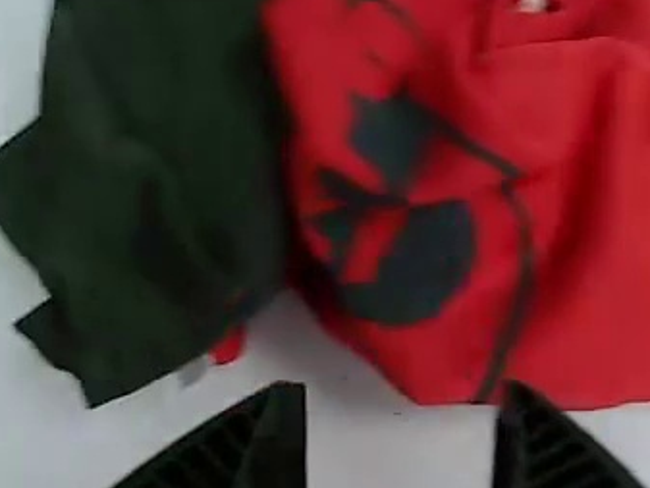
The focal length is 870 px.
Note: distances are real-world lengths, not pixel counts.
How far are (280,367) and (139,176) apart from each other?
74 millimetres

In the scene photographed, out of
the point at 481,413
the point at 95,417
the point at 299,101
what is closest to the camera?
the point at 299,101

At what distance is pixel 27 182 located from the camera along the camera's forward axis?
0.283 meters

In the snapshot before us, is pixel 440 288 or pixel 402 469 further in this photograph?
pixel 402 469

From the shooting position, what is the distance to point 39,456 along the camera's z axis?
29.2 cm

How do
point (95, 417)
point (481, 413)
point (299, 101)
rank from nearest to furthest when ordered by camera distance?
point (299, 101)
point (481, 413)
point (95, 417)

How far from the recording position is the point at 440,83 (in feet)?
0.658

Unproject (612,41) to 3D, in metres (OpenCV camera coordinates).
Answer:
(0.066, -0.046, 0.201)

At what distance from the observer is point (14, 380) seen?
30.5 cm

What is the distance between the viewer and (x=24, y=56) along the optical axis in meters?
0.348

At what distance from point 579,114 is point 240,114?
0.081m

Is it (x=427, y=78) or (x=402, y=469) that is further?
(x=402, y=469)

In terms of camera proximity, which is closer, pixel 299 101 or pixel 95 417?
pixel 299 101

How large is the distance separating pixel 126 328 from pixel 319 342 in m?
0.058

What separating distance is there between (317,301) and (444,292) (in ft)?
0.152

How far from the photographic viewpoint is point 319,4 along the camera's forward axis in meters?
0.201

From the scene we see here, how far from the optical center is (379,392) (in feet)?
0.834

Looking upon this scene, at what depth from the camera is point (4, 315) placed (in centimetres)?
31.4

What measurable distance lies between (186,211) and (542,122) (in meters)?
0.093

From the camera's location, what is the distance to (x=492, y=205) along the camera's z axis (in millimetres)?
199

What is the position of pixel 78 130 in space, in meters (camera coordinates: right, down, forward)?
(-0.069, -0.032, 0.249)

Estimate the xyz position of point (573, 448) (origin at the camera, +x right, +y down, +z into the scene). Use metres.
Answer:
(0.033, 0.027, 0.114)

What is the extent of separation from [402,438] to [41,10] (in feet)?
0.739
